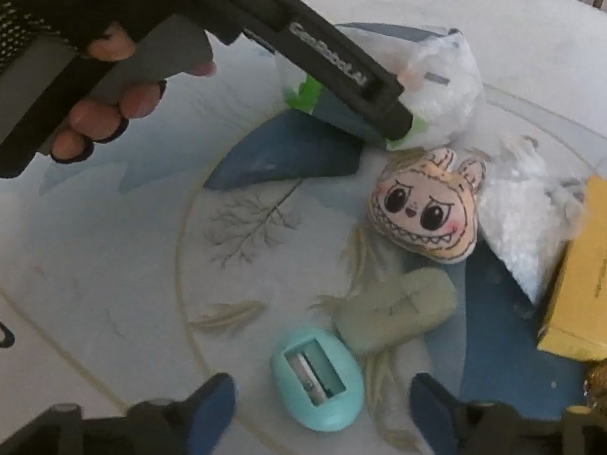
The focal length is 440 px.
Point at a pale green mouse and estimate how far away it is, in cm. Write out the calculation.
Pixel: (397, 312)
Endpoints: (337, 336), (452, 281)
Size in pixels = √((452 - 337)² + (336 - 281)²) = 127 px
Real size ≈ 5.1 cm
Distance from the camera = focal length × real size / size in pixels = 440 × 5.1 / 127 = 17.7 cm
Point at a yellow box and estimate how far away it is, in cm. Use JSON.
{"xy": [596, 268], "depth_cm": 14.7}
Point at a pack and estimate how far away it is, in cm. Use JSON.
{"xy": [441, 80], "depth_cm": 20.5}
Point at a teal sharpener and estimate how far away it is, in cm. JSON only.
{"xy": [317, 386], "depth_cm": 15.2}
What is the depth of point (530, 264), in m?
0.169
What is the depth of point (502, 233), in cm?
17.5
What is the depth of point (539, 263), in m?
0.167
